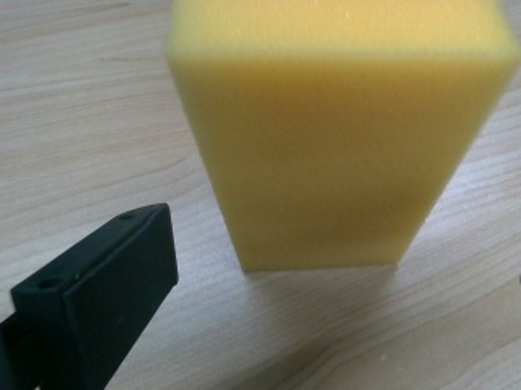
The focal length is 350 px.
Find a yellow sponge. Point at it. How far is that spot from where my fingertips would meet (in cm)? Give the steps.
Where the fingertips would meet: pixel (342, 218), depth ≈ 11.4 cm
Yellow sponge: pixel (339, 91), depth ≈ 7.2 cm
Forward = object depth - fingertip depth = 7.2 - 11.4 = -4.2 cm
Right of the fingertips ≈ -0.4 cm
Down from the fingertips ≈ -2.8 cm
Total distance = √(forward² + right² + down²) = √((-4.2)² + (-0.4)² + (-2.8)²) = 5.1 cm
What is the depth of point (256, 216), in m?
0.114
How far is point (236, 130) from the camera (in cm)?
7.9
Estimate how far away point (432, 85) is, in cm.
7.2
